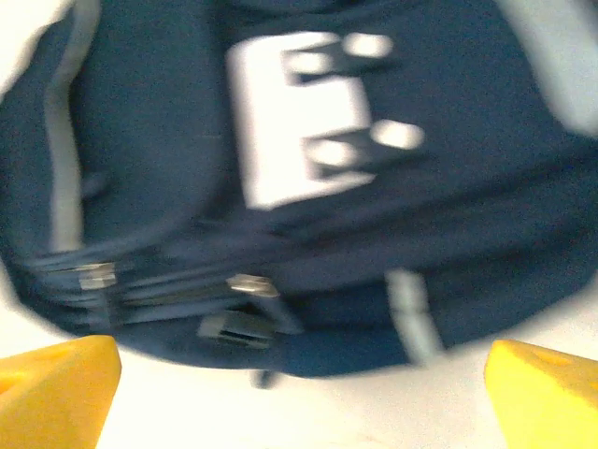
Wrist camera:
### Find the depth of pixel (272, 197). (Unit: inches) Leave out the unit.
7.1

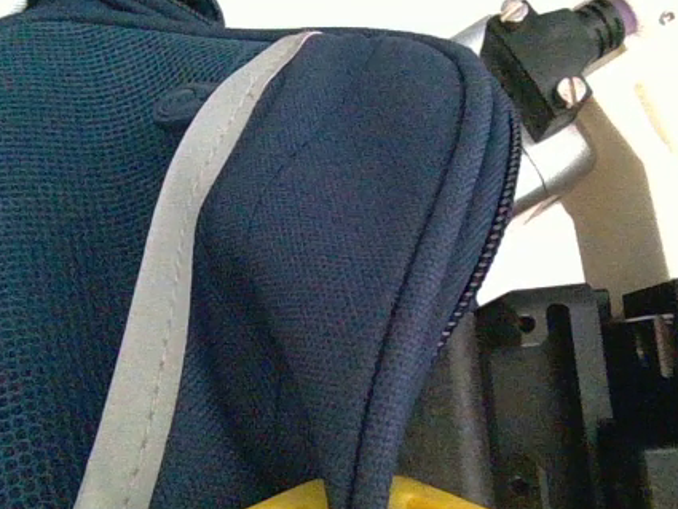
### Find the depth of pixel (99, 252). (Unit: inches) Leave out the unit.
5.8

